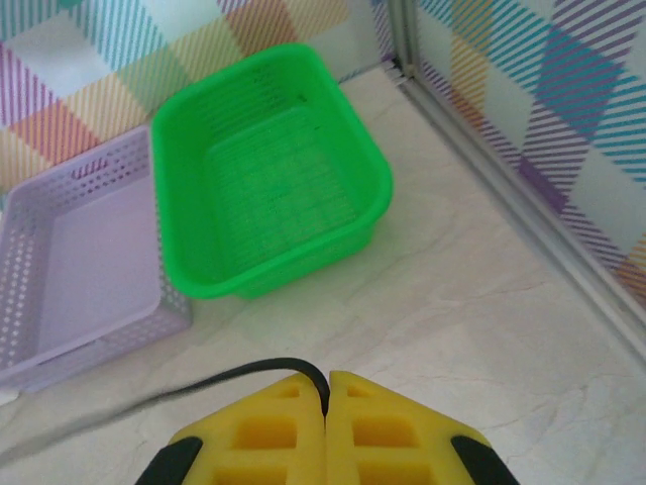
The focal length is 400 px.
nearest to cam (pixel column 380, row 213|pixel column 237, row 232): pixel column 380, row 213
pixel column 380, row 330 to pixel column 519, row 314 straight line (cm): 14.2
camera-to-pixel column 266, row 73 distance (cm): 61.1
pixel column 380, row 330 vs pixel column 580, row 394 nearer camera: pixel column 580, row 394
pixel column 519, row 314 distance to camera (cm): 39.9
